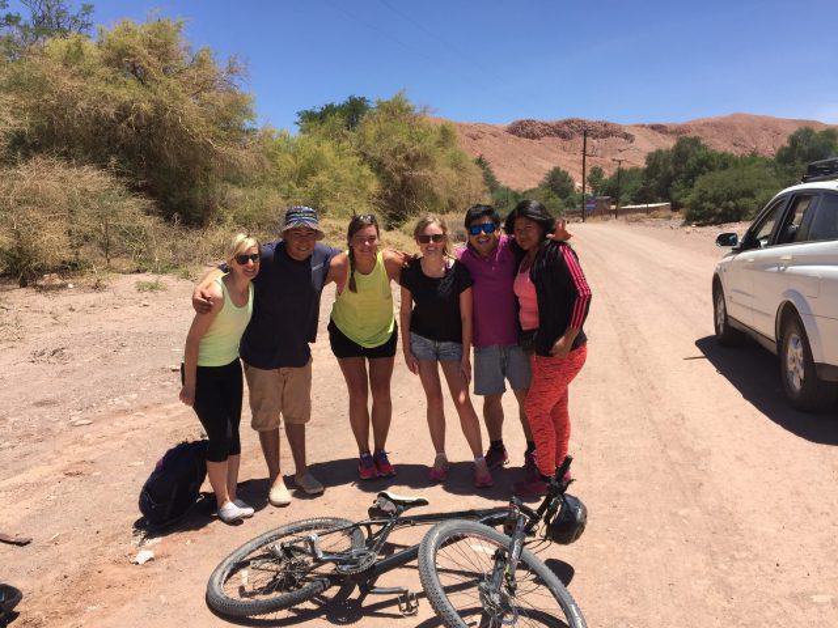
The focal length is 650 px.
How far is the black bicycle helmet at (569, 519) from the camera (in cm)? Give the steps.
Endpoints: (566, 493), (566, 544)
Physical span: about 24.8 cm
Span in the image = 544 - 493 = 51 px
Distance from the camera = focal length * physical span / span in the image = 650 * 24.8 / 51 = 316.1 cm
